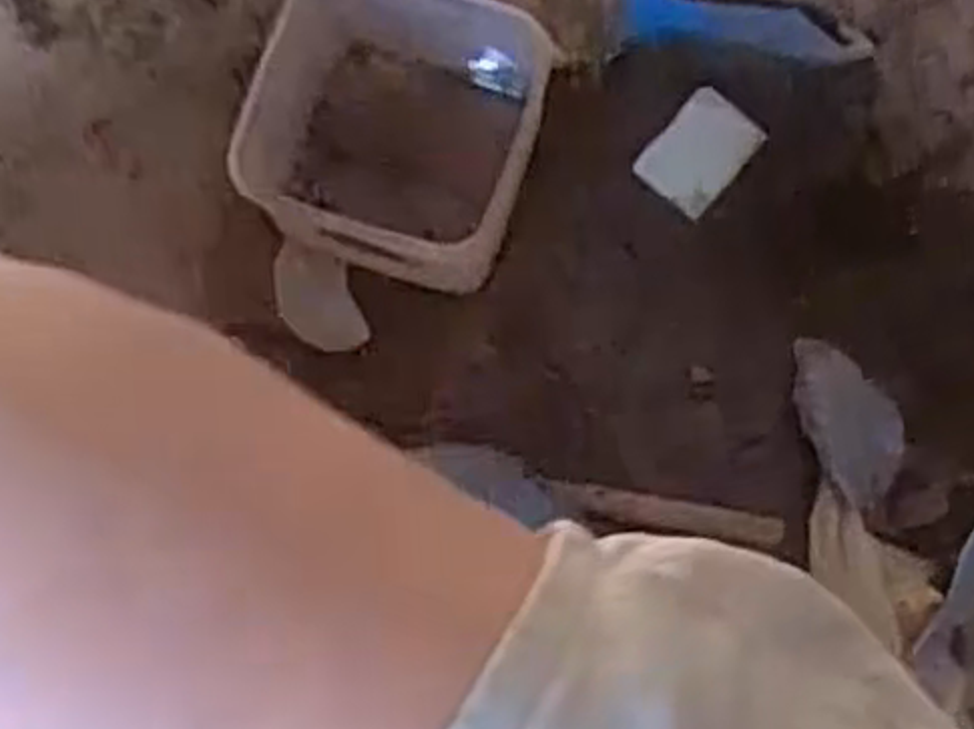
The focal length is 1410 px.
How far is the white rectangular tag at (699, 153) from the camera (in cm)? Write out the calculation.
Edges: (737, 106), (660, 197)
Real size ≈ 6.5 cm
Apparent size = sqrt((737 - 660)^2 + (197 - 106)^2) = 119 px
Depth = focal length * real size / apparent size = 1410 * 6.5 / 119 = 77.0 cm
